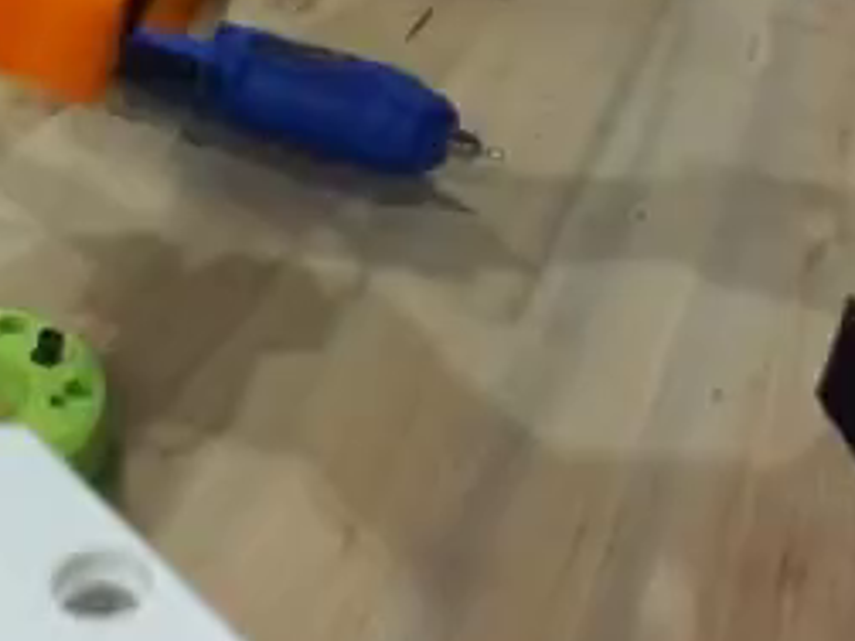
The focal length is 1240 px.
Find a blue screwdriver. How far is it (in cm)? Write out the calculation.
Position in the image: (342, 107)
Opposite edges: (299, 147), (325, 52)
Apparent size = sqrt((325 - 299)^2 + (147 - 52)^2) = 98 px
Actual size ≈ 4.3 cm
Distance from the camera = focal length * actual size / apparent size = 1240 * 4.3 / 98 = 54.4 cm
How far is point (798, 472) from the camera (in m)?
0.427
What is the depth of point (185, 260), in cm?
48.4
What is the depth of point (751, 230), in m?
0.553
